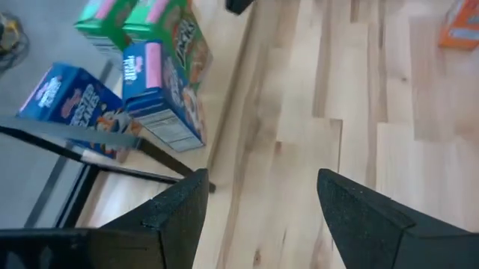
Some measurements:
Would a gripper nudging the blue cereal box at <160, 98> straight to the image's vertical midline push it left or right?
Right.
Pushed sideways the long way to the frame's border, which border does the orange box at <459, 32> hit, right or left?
Left.
